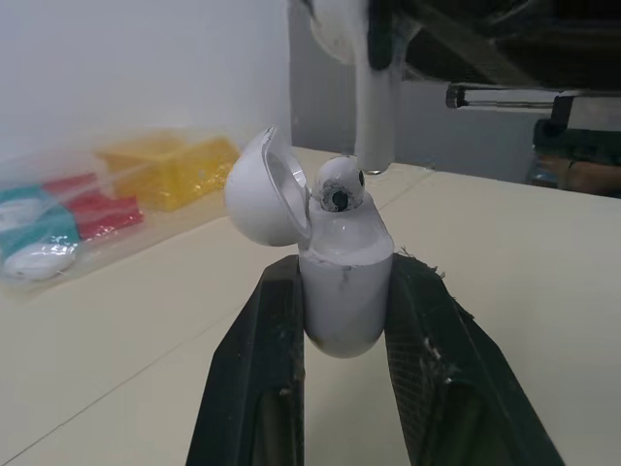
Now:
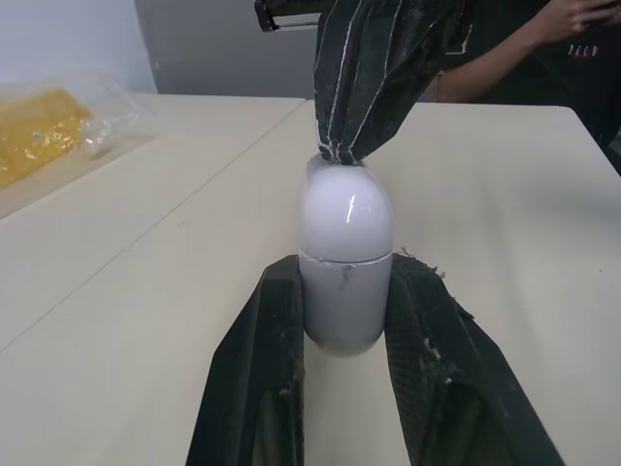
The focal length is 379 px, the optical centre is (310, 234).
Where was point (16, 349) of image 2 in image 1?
[179, 358]
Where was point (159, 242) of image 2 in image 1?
hidden
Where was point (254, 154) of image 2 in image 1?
hidden
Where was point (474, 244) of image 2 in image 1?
[617, 358]
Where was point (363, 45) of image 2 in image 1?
moved
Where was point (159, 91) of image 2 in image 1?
[293, 144]
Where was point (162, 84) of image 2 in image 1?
[297, 138]
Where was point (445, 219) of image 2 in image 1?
[582, 323]
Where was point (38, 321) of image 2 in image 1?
[196, 338]
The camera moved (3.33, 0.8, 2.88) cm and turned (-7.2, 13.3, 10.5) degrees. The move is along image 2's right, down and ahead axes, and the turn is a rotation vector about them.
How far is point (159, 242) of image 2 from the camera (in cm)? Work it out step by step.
Match in image 1: hidden, so can't triangulate
Depth by eye ≈ 28.9 cm
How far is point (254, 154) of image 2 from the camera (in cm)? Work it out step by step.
Match in image 1: hidden, so can't triangulate
Depth by eye ≈ 43.3 cm
